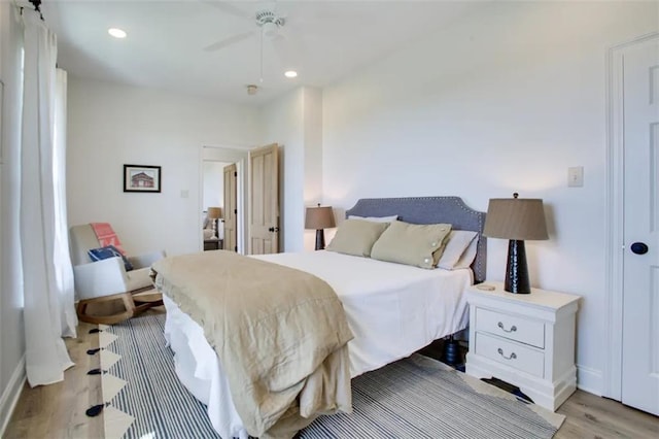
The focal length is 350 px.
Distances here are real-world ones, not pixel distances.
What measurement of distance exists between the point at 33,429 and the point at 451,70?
11.9ft

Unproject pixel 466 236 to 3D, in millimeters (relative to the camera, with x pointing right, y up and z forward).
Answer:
(1055, -130, 2656)

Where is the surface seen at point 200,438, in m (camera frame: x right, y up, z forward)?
(-0.62, -1.05, 1.65)

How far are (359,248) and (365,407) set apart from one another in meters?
1.40

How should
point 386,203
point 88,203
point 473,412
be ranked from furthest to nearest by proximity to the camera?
point 88,203 → point 386,203 → point 473,412

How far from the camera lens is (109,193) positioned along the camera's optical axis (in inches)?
171

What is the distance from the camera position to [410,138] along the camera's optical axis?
10.8ft

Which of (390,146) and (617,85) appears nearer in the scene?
(617,85)

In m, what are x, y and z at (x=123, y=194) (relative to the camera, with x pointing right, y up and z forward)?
(-2.64, 0.32, 4.42)

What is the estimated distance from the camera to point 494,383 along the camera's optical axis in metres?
2.22

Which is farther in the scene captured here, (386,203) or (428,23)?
(386,203)

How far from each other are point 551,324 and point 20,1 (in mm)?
3956

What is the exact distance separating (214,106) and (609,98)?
14.9ft

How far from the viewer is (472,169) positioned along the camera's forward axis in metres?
2.78

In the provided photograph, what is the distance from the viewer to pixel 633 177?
1960mm

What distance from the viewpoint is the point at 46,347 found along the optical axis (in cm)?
221

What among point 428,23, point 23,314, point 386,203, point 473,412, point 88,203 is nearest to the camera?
point 473,412

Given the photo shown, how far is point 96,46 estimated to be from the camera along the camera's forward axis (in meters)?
3.30

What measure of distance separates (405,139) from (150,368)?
2823 millimetres

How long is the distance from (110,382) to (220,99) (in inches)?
155

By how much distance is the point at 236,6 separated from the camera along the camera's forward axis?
104 inches

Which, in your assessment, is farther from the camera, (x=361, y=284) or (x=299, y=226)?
(x=299, y=226)

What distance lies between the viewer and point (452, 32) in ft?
9.58
